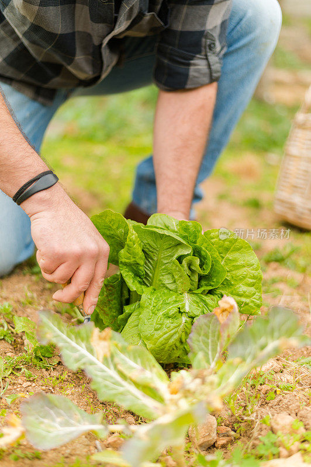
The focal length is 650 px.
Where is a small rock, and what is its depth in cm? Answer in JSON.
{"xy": [204, 433], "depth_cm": 87.7}
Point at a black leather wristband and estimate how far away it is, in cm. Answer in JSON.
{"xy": [38, 186], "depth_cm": 93.4}
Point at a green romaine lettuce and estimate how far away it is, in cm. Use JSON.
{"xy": [171, 279], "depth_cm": 100.4}
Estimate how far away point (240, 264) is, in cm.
102.5
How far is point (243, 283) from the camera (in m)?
1.023
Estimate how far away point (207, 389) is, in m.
0.786
